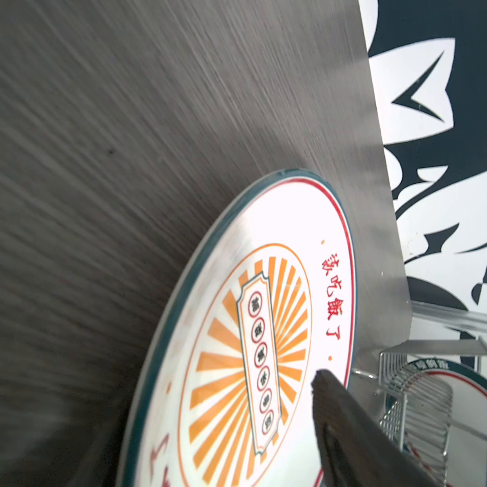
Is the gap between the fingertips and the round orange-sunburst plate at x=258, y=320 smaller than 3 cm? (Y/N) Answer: N
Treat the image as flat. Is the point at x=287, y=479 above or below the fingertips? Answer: below
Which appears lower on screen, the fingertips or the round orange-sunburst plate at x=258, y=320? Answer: the fingertips
